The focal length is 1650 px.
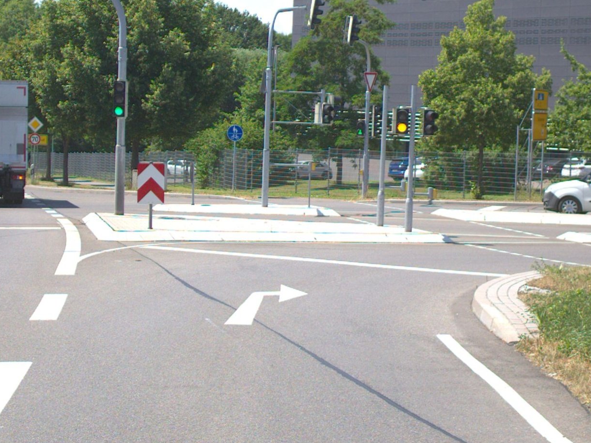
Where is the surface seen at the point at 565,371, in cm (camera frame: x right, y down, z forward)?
(190, 106, 1172)

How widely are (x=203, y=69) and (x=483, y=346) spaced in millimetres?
57393

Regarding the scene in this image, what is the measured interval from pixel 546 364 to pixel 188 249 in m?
14.8

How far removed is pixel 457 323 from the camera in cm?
1527

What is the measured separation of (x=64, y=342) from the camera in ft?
43.4

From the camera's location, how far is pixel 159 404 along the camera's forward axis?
10.1 metres

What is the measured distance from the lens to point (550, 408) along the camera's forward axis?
1024cm

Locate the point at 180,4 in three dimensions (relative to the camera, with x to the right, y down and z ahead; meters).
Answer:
(-4.90, -9.21, 70.07)

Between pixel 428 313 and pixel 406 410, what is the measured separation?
619 centimetres

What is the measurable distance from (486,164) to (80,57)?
61.1 feet

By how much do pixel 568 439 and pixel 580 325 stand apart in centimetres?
398

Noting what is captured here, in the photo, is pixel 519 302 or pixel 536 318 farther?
pixel 519 302

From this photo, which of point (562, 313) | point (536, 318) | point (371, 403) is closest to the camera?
point (371, 403)

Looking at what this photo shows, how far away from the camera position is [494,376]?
11.6 meters

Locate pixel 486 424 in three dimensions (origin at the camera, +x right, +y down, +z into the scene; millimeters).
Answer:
(1113, 1173, 9673)

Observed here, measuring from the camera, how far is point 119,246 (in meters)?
27.3

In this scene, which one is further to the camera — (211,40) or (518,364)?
(211,40)

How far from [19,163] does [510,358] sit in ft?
116

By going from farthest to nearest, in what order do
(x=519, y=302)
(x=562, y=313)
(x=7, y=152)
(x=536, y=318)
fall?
(x=7, y=152), (x=519, y=302), (x=536, y=318), (x=562, y=313)

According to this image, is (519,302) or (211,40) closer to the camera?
(519,302)

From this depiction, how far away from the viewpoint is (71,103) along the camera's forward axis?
7041 centimetres

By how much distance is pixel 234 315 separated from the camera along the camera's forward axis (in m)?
15.9

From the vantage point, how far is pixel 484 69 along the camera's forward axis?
61.3 metres
